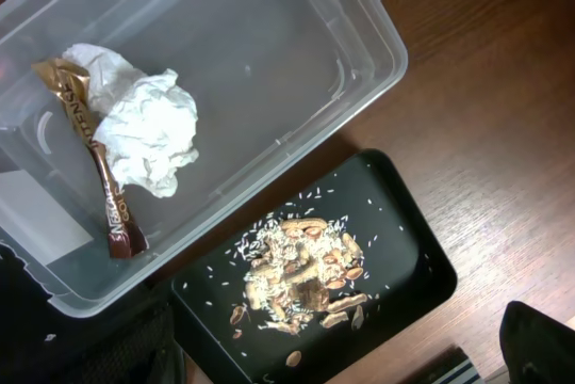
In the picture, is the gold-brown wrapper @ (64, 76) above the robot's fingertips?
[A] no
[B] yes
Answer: B
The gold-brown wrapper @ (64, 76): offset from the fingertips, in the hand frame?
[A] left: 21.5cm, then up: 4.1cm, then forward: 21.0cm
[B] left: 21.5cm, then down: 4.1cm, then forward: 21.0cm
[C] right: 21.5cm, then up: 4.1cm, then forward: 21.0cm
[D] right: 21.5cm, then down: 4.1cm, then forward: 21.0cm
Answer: A
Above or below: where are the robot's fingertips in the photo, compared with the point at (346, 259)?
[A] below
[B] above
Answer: A
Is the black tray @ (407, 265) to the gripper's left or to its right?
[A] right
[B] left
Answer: A
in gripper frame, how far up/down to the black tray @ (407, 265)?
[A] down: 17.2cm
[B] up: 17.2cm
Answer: A
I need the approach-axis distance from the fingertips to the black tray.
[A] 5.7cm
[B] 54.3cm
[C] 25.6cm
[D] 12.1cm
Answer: C
